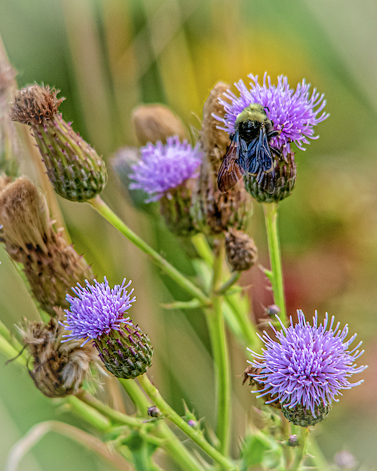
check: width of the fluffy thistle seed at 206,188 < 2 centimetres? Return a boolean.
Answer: True
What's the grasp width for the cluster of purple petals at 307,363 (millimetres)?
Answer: 17 millimetres
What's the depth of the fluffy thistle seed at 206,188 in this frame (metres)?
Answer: 0.131 metres
